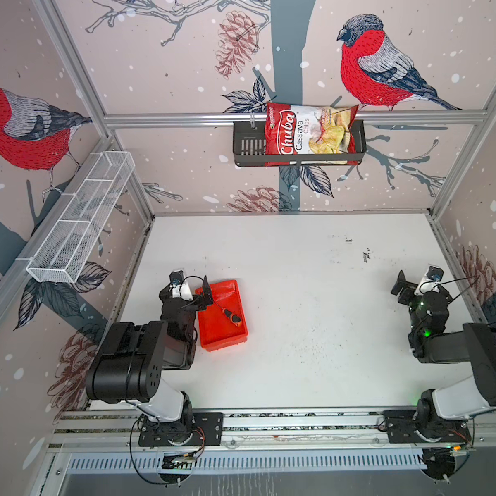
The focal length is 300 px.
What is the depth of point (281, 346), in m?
0.88
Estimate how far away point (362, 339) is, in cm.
89.8
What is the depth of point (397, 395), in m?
0.81
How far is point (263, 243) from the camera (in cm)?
113.3
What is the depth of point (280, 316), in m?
0.95
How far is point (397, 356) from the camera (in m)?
0.87
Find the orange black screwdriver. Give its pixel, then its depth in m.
(235, 319), 0.905 m
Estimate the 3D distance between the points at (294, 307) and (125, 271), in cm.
64.1
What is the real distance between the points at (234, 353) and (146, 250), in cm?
53.1
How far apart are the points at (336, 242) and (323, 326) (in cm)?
34.1
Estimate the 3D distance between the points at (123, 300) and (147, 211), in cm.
37.5
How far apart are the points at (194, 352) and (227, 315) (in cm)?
20.4
